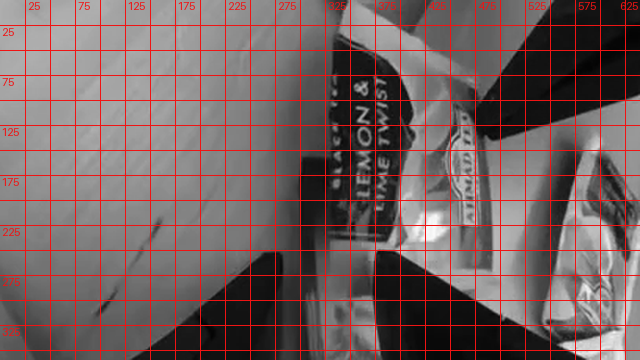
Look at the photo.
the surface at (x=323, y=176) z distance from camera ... 117 mm
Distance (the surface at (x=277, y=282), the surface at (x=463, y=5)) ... 117 mm
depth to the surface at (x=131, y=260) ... 90 mm
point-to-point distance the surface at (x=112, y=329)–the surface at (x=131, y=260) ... 13 mm
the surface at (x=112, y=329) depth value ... 87 mm
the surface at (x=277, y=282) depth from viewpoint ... 88 mm
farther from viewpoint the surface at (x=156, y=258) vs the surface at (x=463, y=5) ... The surface at (x=463, y=5)
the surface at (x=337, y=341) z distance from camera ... 113 mm
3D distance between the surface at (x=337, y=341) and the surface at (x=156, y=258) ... 45 mm
